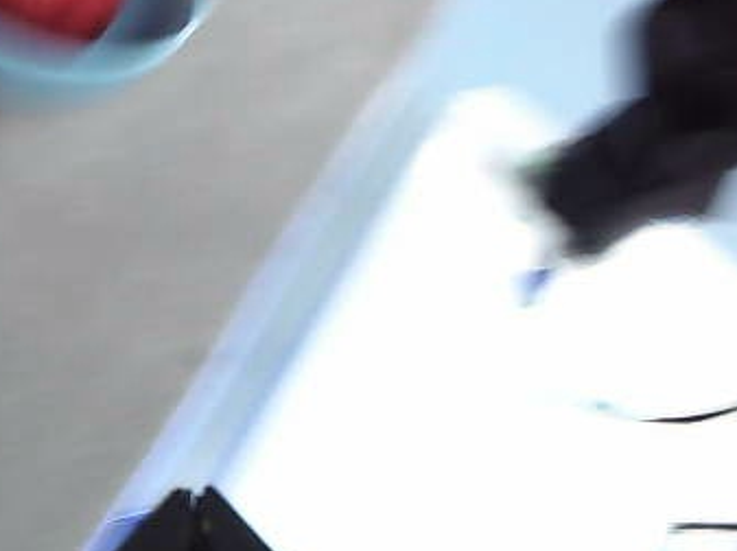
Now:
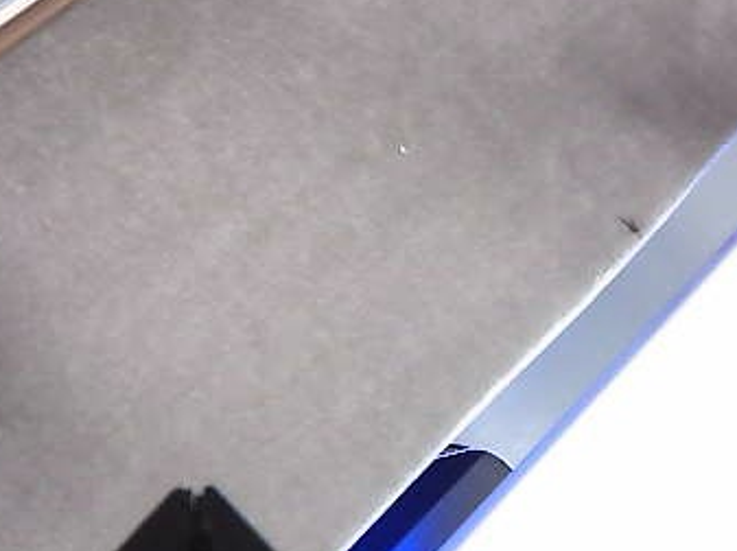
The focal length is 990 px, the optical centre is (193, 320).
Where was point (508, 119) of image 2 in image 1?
[56, 266]
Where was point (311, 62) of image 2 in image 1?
out of view
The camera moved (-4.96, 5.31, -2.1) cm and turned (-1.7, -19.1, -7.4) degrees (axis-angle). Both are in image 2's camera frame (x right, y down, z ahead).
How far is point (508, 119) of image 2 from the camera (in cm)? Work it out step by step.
In image 1: (56, 266)
Lens distortion: small
Corrected for the turn = (56, 266) rotated by (1.7, 19.1, 7.4) degrees = (399, 240)
Parallax in y = 240 − 119 = 121 px
Pixels from centre = 240 − 320 = -80 px
Depth = (focal length × move down − pixels from centre × move ahead) / parallax = (990 × 5.31 − (-80) × (-2.1)) / 121 = (5256.9 − 168) / 121 = 5088.9 / 121 = 42.1 cm
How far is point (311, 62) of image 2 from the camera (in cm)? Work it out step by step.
In image 1: out of view, so can't triangulate
Estimated depth ≈ 41.9 cm
